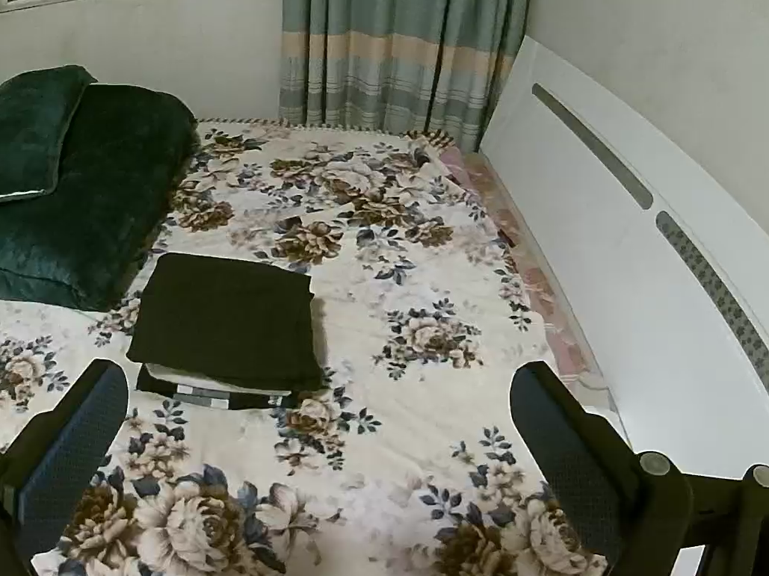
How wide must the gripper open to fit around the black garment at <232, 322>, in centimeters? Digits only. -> 29.9
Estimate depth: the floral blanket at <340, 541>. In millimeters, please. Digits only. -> 549
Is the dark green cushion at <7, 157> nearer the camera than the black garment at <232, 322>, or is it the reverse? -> black garment
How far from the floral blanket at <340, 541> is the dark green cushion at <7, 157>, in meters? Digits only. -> 1.071
